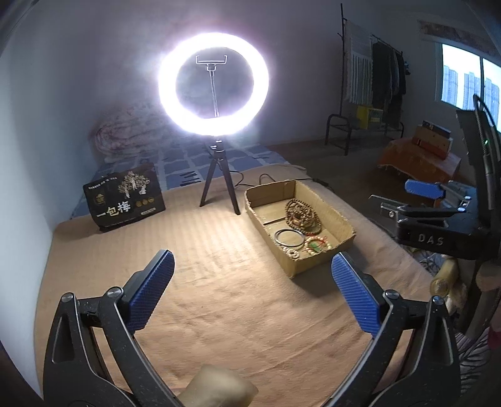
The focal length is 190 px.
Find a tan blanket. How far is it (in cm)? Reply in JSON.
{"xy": [228, 308], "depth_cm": 29.9}
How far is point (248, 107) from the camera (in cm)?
44.0
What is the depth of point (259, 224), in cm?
42.1
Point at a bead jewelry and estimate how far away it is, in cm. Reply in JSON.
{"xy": [301, 218], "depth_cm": 45.6}
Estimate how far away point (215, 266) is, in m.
0.38
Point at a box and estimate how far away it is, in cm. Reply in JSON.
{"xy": [368, 116], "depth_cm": 174.3}
